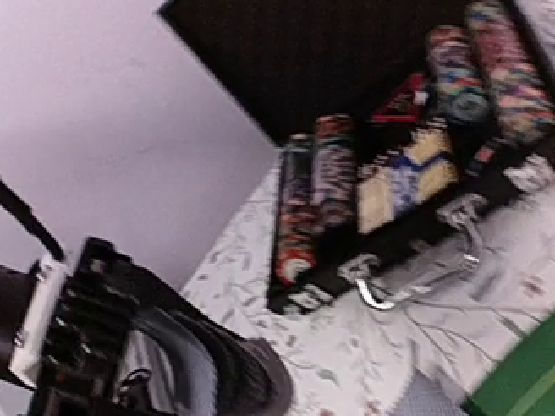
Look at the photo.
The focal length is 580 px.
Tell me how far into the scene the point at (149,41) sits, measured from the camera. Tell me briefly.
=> Its depth is about 675mm.
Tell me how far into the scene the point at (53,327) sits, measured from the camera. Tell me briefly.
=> Its depth is about 177mm.
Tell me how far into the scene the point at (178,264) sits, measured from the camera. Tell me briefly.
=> Its depth is about 794mm.
